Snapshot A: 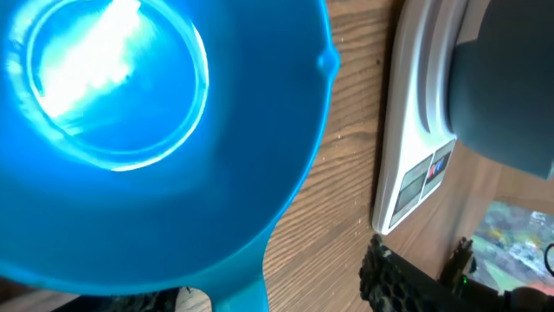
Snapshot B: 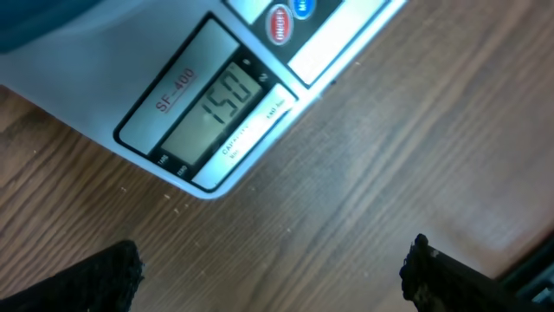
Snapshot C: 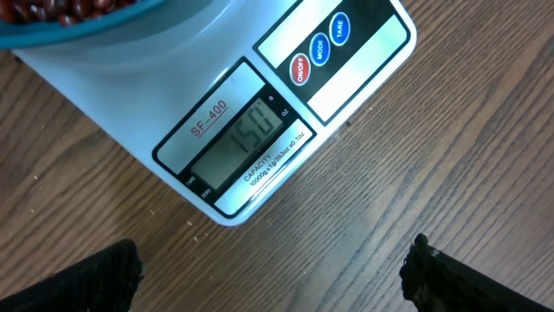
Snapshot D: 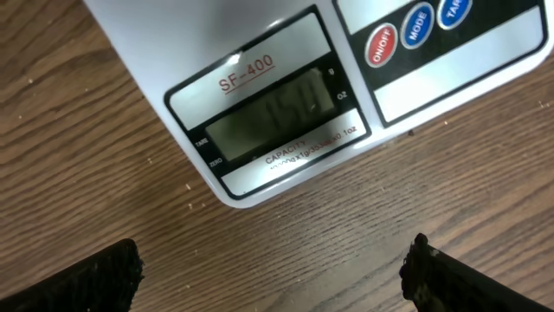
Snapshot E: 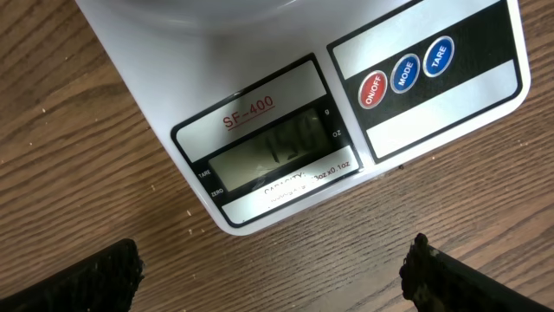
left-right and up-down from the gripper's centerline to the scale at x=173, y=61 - left: 41 millimetres and up: 58 millimetres
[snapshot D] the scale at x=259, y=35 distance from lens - 103 millimetres
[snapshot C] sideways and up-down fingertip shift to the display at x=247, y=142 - left: 16 millimetres and up: 14 millimetres
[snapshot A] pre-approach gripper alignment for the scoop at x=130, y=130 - left: 47 millimetres and up: 40 millimetres
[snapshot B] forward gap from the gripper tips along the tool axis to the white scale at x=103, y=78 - 41 millimetres
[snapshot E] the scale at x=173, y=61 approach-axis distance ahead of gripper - 45 millimetres
